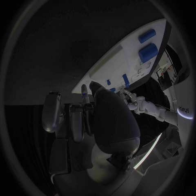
Question: camera to the board at [118, 61] distance pls
Measure in meters.
Answer: The photo places the board at [118, 61] at a depth of 0.124 m.

Question: Tell me how far into the scene point [133, 86] sits, measured from the camera. Measure in meters.
Answer: Along the camera's viewing axis, point [133, 86] is 0.501 m out.

Question: Is the separation between point [117, 81] and the camera under 0.3 m? Write 1 for yes and 0 for no.
Answer: 1

